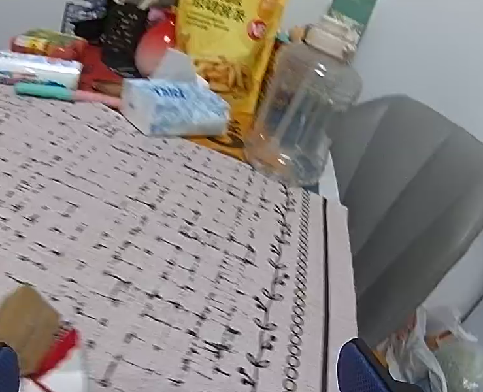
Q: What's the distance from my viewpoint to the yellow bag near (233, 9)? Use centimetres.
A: 64.0 centimetres
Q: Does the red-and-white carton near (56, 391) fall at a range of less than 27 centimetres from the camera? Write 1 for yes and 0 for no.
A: 1
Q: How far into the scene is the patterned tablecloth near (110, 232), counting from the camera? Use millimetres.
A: 331 millimetres
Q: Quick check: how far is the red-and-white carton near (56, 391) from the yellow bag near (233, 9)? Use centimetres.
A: 63.1 centimetres
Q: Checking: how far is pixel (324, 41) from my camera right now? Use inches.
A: 18.7 inches
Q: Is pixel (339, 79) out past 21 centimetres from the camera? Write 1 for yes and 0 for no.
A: 1
